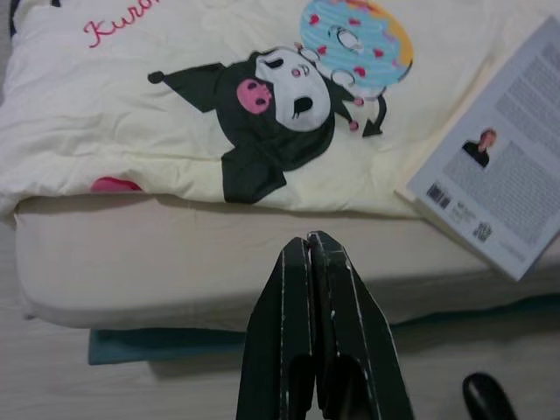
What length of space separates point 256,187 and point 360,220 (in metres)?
0.11

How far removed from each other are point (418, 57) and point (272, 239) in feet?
0.82

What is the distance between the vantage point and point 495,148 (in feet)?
1.10

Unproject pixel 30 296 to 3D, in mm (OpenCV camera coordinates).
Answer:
(-280, 93, 394)

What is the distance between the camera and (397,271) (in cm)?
36.4

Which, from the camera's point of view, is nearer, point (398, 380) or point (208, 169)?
point (398, 380)

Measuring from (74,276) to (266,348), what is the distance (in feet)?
1.29

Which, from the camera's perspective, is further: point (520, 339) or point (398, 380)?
point (520, 339)

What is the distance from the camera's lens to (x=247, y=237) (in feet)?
1.24

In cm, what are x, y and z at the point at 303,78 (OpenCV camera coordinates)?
(1.9, -14.1, 38.2)

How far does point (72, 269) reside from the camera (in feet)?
1.28

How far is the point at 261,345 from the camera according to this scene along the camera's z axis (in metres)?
0.07

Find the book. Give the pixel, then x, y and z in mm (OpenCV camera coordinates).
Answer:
(499,188), at (200, -21, 337)

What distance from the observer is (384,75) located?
0.38m

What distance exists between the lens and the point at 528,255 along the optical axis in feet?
1.13

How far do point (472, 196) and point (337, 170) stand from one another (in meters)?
0.13

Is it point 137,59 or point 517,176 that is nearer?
point 517,176

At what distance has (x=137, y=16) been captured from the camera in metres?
0.44
